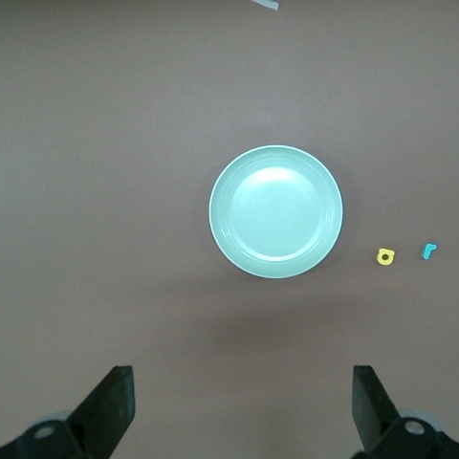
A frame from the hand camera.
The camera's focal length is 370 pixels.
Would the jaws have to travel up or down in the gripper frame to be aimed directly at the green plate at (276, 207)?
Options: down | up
up
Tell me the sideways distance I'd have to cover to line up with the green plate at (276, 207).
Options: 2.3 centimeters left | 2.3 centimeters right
2.3 centimeters right
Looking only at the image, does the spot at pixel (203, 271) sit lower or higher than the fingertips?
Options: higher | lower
higher
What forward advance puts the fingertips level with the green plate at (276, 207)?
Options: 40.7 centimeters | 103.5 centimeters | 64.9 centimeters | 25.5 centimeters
40.7 centimeters
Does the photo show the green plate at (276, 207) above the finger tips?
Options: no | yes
yes
